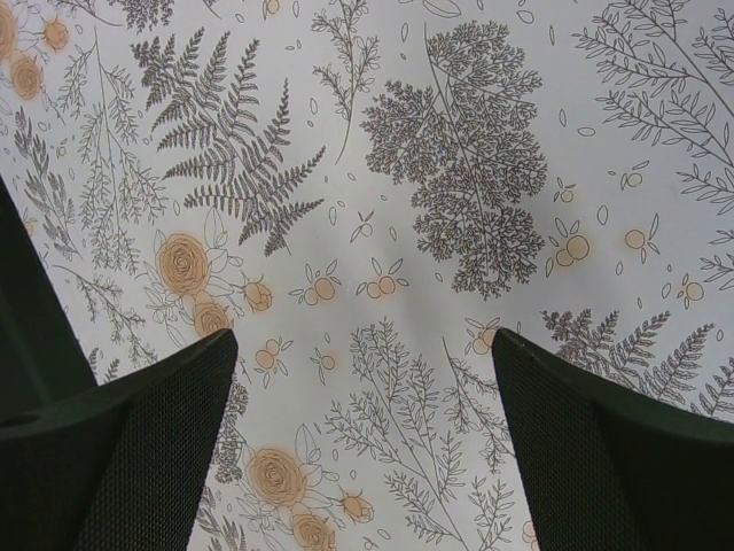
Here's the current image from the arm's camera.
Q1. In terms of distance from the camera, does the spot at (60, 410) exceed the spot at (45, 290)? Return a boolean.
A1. False

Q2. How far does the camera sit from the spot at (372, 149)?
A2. 235 mm

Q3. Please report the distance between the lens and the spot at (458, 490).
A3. 247 mm

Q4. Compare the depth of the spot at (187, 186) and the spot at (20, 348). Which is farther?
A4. The spot at (20, 348)

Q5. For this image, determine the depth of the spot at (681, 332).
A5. 202 mm

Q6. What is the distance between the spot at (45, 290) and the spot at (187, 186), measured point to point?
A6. 152 mm

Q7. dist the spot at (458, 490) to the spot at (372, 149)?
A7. 190 mm

